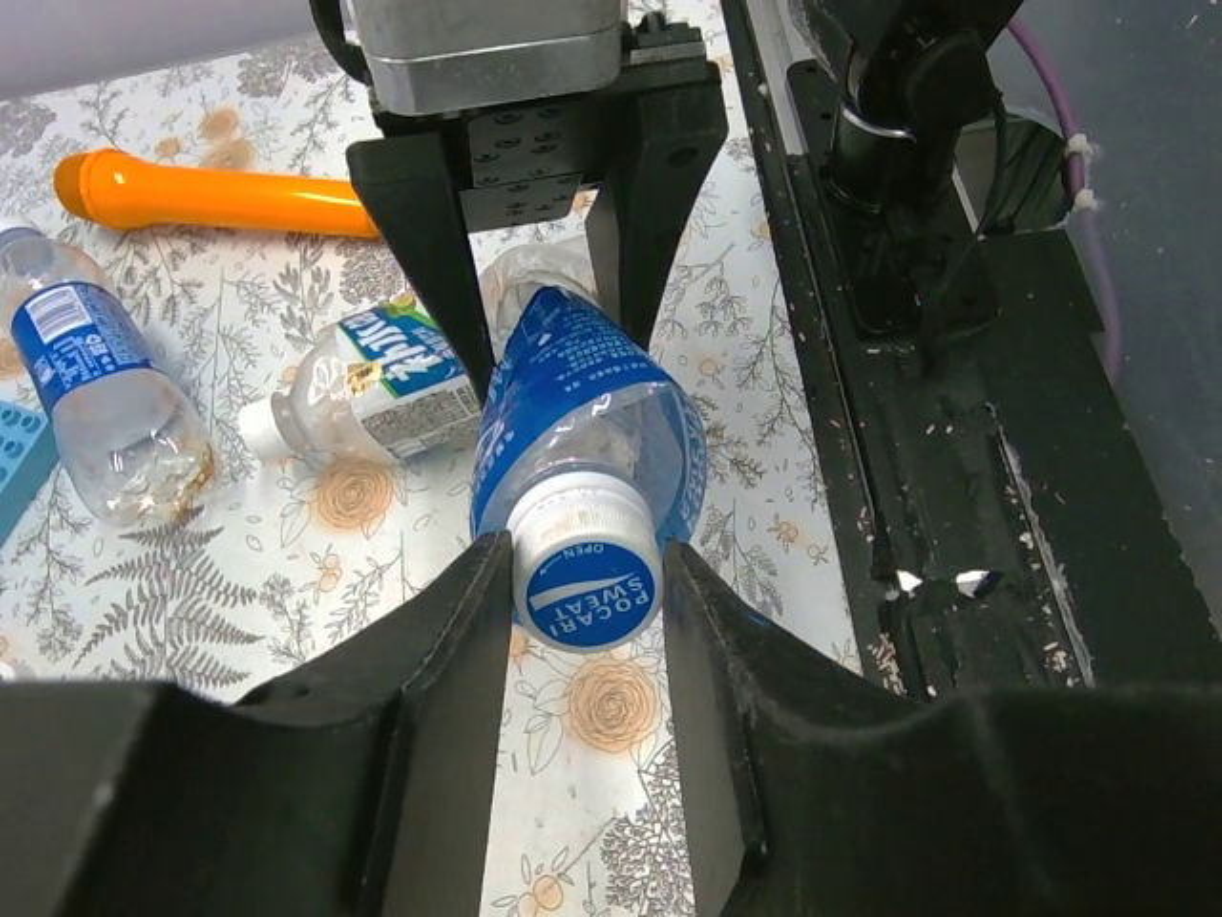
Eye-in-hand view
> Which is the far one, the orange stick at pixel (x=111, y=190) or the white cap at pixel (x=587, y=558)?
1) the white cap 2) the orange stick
2
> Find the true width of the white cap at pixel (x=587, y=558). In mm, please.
27 mm
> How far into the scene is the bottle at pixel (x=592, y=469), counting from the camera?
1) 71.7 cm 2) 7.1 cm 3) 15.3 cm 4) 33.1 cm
3
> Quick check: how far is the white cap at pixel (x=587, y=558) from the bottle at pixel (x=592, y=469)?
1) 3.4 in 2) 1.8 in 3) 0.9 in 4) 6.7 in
3
